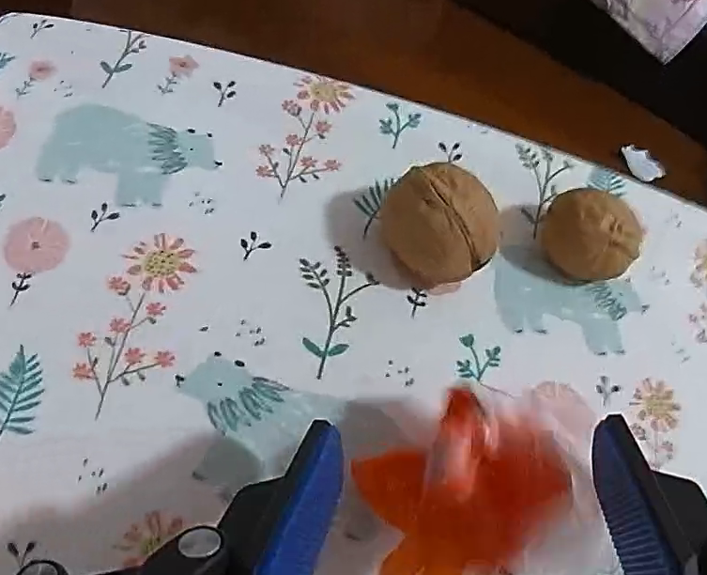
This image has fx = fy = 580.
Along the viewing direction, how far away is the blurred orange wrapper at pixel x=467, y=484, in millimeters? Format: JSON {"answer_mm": 114}
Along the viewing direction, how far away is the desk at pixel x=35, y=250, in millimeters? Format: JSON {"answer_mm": 164}
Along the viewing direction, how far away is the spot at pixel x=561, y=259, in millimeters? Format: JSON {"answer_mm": 196}
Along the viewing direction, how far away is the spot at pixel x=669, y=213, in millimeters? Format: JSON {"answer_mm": 227}
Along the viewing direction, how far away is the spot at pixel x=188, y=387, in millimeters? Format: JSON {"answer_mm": 154}
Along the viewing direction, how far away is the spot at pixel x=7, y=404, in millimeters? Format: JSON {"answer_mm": 138}
